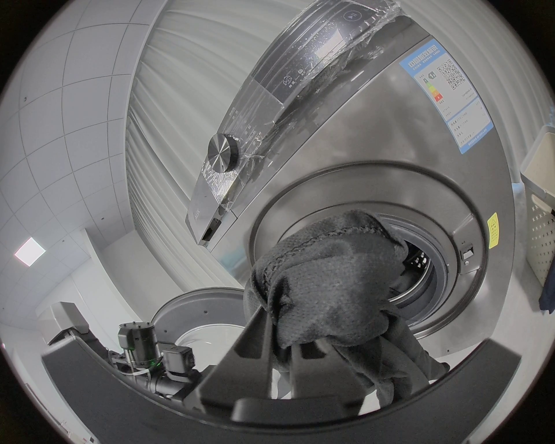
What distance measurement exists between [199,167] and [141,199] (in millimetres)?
1963

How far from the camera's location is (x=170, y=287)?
2.95m

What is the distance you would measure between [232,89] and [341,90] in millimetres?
819

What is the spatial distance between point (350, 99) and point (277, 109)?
0.255 feet

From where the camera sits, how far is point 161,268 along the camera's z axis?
3.06 m

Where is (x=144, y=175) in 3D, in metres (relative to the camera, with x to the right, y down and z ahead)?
(-1.712, -0.589, 1.484)

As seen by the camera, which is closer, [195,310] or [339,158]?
[339,158]

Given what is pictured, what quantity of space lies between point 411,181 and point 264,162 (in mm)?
177

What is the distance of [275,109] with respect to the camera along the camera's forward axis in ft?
0.47

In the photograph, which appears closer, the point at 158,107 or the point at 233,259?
the point at 233,259

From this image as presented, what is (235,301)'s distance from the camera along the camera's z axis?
1.022 feet

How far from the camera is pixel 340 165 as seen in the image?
0.15 meters

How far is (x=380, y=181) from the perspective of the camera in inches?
5.75

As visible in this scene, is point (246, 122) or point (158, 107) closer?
point (246, 122)

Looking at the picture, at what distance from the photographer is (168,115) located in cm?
85.9

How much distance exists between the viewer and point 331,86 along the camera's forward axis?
11.3 centimetres

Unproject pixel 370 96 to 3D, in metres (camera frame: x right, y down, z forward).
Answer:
(0.088, -0.120, 0.103)
